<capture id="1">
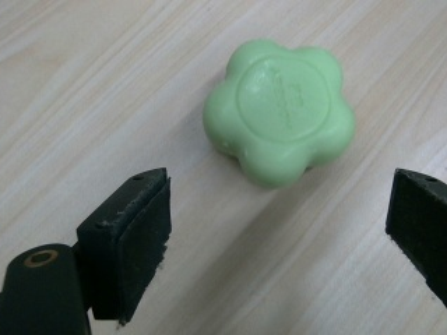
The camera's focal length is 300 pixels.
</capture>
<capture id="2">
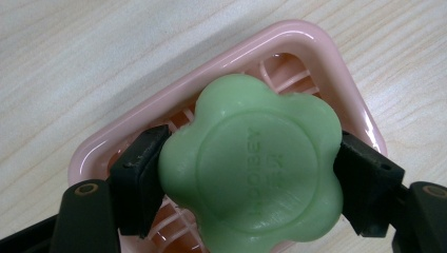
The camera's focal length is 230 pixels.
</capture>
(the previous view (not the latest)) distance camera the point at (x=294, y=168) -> Approximately 11.9 cm.
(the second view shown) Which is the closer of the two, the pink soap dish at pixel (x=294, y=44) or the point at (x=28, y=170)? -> The pink soap dish at pixel (x=294, y=44).
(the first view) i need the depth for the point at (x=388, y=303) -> Approximately 13.6 cm.
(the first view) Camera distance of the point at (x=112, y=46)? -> Approximately 17.0 cm.
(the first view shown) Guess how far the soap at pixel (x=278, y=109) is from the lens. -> Approximately 12.0 cm.
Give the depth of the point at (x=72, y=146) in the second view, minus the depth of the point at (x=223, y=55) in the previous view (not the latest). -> -4.7 cm.
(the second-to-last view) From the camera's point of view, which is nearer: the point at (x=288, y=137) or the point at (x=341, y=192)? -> The point at (x=288, y=137).
